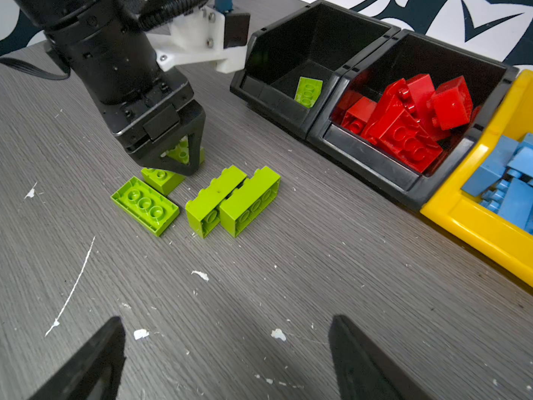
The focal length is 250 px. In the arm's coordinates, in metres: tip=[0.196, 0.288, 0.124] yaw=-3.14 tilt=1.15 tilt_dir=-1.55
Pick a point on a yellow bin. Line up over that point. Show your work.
Yellow bin: pixel (510, 253)
Spot straight below the gripper: (234, 365)
Error right in the picture ≈ 0.213 m
Error up in the picture ≈ 0.062 m
Picture right, in the arm's axes = (cos(yaw), sin(yaw)) = (cos(-3.14), sin(-3.14)) = (-1.000, -0.002)
Picture up, in the arm's axes = (-sin(yaw), cos(yaw)) = (0.002, -1.000)
Move = error right × picture right + error up × picture up = 0.213 × (-1.000, -0.002) + 0.062 × (0.002, -1.000) = (-0.213, -0.062) m
Goal = tip + move = (0.196, 0.288) + (-0.213, -0.062) = (-0.017, 0.226) m
Distance to move = √((-0.213)² + (-0.062)²) = 0.222 m
Already lined up (within 0.02 m)? 0.222 ≥ 0.02, so no
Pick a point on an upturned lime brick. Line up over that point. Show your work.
Upturned lime brick: pixel (144, 206)
Spot straight below the gripper: (234, 365)
Error right in the picture ≈ -0.088 m
Error up in the picture ≈ 0.124 m
Picture right, in the arm's axes = (cos(yaw), sin(yaw)) = (cos(-3.14), sin(-3.14)) = (-1.000, -0.002)
Picture up, in the arm's axes = (-sin(yaw), cos(yaw)) = (0.002, -1.000)
Move = error right × picture right + error up × picture up = -0.088 × (-1.000, -0.002) + 0.124 × (0.002, -1.000) = (0.088, -0.124) m
Goal = tip + move = (0.196, 0.288) + (0.088, -0.124) = (0.284, 0.164) m
Distance to move = √(0.088² + (-0.124)²) = 0.152 m
Already lined up (within 0.02 m)? 0.152 ≥ 0.02, so no
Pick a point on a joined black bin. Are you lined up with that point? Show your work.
Joined black bin: pixel (432, 57)
Spot straight below the gripper: (234, 365)
Error right in the picture ≈ 0.239 m
Error up in the picture ≈ 0.274 m
Picture right, in the arm's axes = (cos(yaw), sin(yaw)) = (cos(-3.14), sin(-3.14)) = (-1.000, -0.002)
Picture up, in the arm's axes = (-sin(yaw), cos(yaw)) = (0.002, -1.000)
Move = error right × picture right + error up × picture up = 0.239 × (-1.000, -0.002) + 0.274 × (0.002, -1.000) = (-0.238, -0.274) m
Goal = tip + move = (0.196, 0.288) + (-0.238, -0.274) = (-0.042, 0.014) m
Distance to move = √((-0.238)² + (-0.274)²) = 0.363 m
Lined up (within 0.02 m)? 0.363 ≥ 0.02, so no
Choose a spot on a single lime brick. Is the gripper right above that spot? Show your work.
Single lime brick: pixel (308, 90)
Spot straight below the gripper: (234, 365)
Error right in the picture ≈ 0.108 m
Error up in the picture ≈ 0.293 m
Picture right, in the arm's axes = (cos(yaw), sin(yaw)) = (cos(-3.14), sin(-3.14)) = (-1.000, -0.002)
Picture up, in the arm's axes = (-sin(yaw), cos(yaw)) = (0.002, -1.000)
Move = error right × picture right + error up × picture up = 0.108 × (-1.000, -0.002) + 0.293 × (0.002, -1.000) = (-0.107, -0.293) m
Goal = tip + move = (0.196, 0.288) + (-0.107, -0.293) = (0.089, -0.005) m
Distance to move = √((-0.107)² + (-0.293)²) = 0.312 m
Lined up (within 0.02 m)? 0.312 ≥ 0.02, so no
